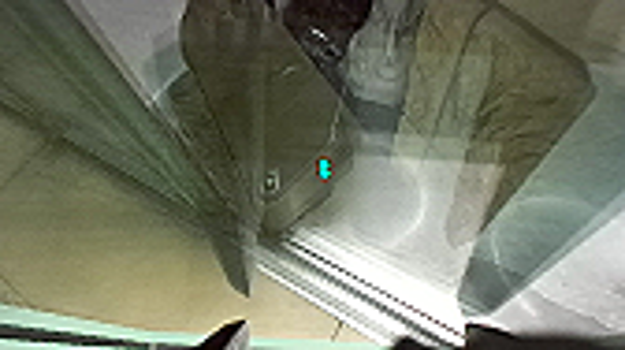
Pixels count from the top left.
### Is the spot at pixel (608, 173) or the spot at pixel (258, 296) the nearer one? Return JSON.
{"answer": "spot at pixel (608, 173)"}

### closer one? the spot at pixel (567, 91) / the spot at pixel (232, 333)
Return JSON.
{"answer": "spot at pixel (232, 333)"}

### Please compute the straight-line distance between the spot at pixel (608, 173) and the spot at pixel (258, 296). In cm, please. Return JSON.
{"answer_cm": 116.9}

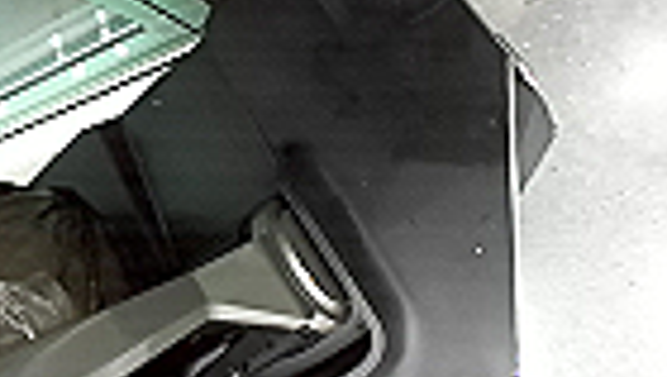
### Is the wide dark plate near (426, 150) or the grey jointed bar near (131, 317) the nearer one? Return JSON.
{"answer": "grey jointed bar"}

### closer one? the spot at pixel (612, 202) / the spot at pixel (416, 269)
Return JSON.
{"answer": "spot at pixel (416, 269)"}

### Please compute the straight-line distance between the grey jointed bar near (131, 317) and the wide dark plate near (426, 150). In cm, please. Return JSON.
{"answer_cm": 28.4}

